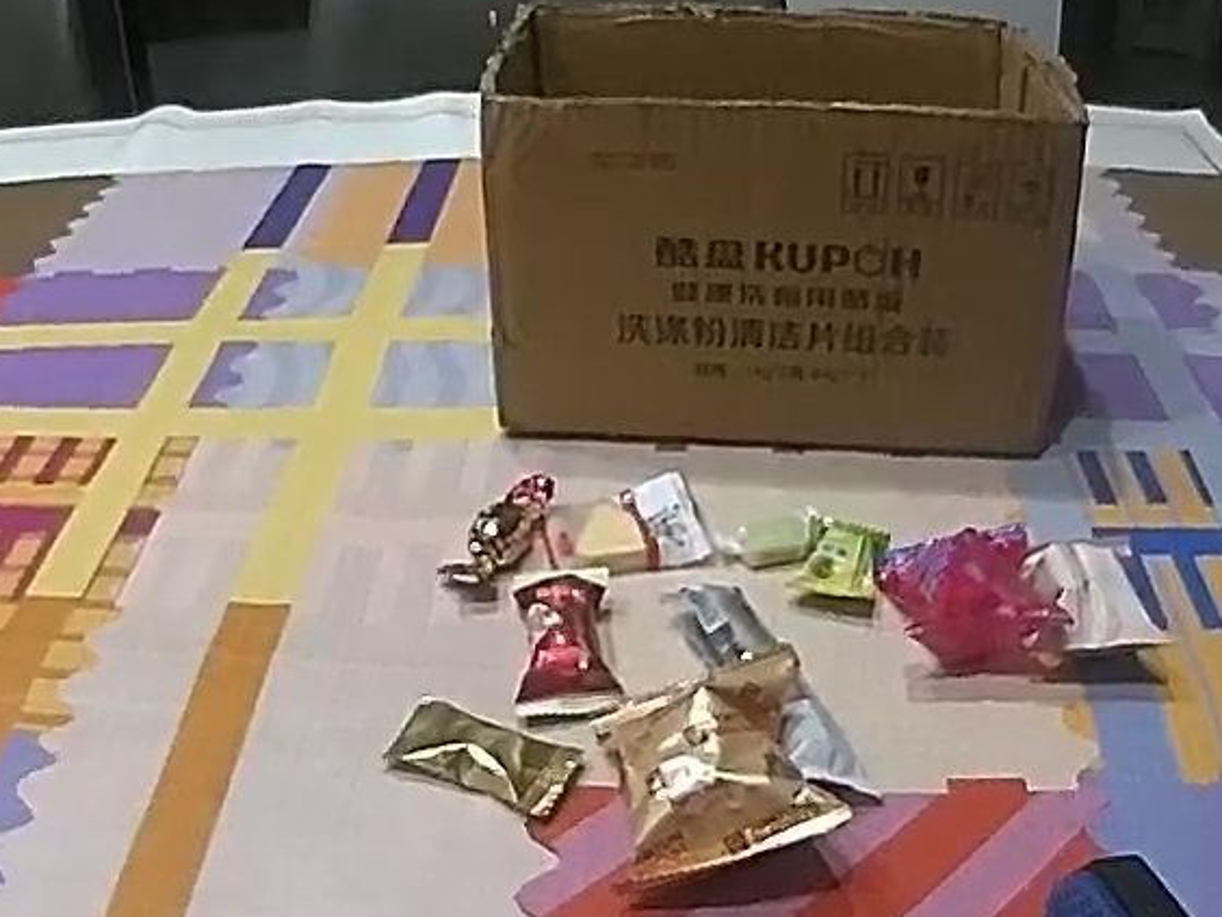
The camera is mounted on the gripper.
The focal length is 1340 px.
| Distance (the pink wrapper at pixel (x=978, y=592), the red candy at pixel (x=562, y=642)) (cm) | 13.9 |
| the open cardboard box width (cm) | 22.8 |
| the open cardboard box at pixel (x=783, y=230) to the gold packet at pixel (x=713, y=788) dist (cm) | 22.8 |
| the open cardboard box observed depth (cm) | 48.9 |
